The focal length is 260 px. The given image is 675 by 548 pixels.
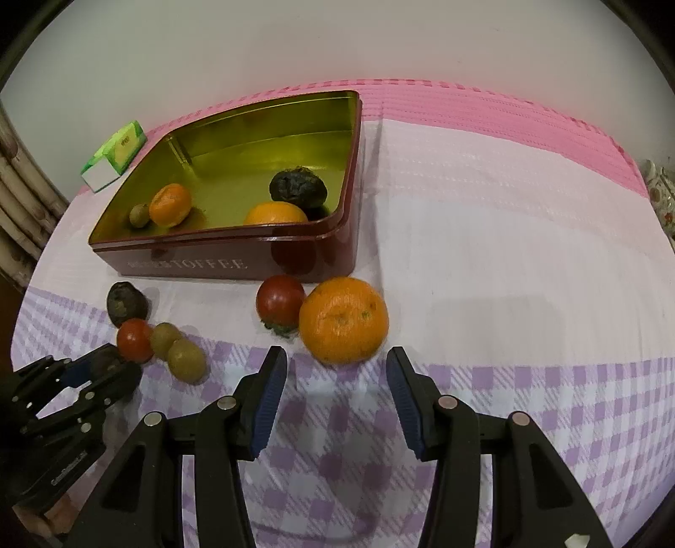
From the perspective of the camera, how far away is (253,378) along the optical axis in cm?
9.1

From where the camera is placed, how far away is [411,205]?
0.173 meters

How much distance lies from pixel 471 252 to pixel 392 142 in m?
0.135

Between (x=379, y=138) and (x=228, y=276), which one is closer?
(x=228, y=276)

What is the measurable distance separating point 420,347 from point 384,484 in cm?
7.3

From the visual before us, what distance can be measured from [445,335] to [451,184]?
123mm

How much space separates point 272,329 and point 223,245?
55 mm

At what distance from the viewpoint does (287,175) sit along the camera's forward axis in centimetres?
15.4

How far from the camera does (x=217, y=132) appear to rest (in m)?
0.234

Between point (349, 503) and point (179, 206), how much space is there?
0.241m

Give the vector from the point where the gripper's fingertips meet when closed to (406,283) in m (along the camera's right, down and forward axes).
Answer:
(0.039, -0.038, 0.017)

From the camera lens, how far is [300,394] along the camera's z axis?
0.414 feet

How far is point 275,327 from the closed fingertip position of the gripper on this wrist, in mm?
37

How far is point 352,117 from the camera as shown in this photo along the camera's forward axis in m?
0.210

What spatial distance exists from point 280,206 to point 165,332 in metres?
0.104

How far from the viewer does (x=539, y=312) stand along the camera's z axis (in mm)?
126

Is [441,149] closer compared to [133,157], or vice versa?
[441,149]

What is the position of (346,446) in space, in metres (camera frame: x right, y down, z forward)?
(0.005, 0.078, 0.111)

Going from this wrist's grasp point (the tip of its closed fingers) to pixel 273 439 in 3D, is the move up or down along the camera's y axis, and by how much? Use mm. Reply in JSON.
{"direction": "down", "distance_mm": 43}

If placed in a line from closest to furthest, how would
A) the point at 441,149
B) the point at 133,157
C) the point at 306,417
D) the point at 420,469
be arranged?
the point at 420,469
the point at 306,417
the point at 441,149
the point at 133,157

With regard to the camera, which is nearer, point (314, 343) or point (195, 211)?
point (314, 343)

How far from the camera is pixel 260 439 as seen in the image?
6.9 cm

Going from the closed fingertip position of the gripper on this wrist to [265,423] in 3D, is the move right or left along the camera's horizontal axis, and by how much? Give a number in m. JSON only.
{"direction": "left", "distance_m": 0.025}

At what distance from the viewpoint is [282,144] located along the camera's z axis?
23.6cm

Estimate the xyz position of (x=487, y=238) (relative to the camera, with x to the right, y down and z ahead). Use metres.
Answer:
(0.102, -0.033, 0.154)

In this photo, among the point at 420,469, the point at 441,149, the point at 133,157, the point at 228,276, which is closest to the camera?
the point at 420,469

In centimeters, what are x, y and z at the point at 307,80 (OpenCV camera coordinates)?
(-4.7, -33.1, 32.0)
